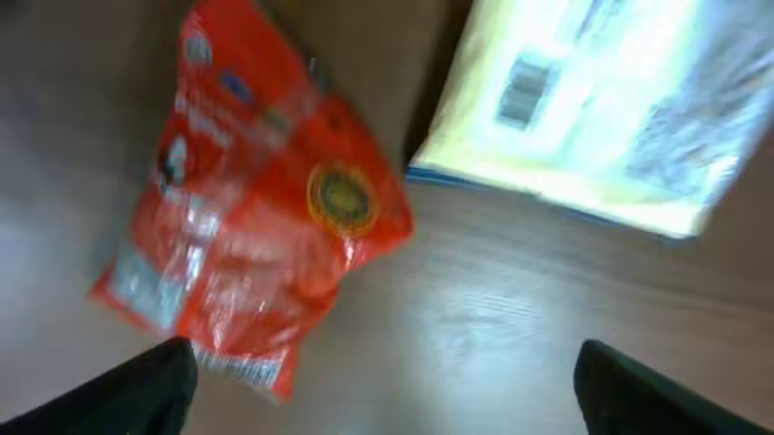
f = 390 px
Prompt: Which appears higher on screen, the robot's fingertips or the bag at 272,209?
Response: In the picture, the bag at 272,209 appears higher than the robot's fingertips.

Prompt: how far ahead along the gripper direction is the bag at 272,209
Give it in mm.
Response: 66 mm from the fingertips.

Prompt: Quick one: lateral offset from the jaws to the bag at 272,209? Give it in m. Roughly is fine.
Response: Looks like 0.04 m left.

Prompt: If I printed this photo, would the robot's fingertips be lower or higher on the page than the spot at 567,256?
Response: The robot's fingertips are lower in the photo.

